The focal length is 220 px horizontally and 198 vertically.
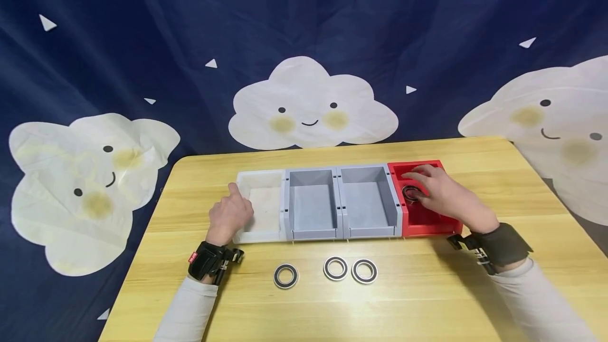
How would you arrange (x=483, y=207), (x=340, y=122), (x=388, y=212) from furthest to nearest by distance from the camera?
1. (x=340, y=122)
2. (x=388, y=212)
3. (x=483, y=207)

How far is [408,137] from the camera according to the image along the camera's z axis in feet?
2.182

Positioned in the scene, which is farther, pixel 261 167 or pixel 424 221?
pixel 261 167

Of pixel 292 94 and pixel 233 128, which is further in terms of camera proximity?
pixel 233 128

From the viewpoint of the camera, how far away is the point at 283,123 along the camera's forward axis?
61.2cm

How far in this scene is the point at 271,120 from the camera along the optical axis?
60.3 centimetres

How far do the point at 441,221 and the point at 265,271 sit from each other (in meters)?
0.416

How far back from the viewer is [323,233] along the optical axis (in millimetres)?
482

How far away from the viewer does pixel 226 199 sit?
0.484 metres

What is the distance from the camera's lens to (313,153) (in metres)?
0.666

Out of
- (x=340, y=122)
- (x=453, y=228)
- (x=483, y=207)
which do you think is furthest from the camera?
(x=340, y=122)

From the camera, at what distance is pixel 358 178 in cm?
57.5

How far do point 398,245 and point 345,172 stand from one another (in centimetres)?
21.7

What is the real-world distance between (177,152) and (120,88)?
235 mm

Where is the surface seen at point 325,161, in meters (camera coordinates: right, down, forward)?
(0.058, -0.031, 0.631)

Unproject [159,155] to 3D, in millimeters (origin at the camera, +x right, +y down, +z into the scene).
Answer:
(-420, -50, 644)

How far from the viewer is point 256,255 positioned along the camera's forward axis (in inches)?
19.65

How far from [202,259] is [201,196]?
10.06 inches

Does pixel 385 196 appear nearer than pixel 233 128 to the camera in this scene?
Yes

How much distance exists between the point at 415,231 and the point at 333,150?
0.328 metres

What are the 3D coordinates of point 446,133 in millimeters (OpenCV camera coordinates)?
(415, -121, 652)

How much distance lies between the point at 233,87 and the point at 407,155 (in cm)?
51.0

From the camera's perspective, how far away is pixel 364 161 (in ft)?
2.033
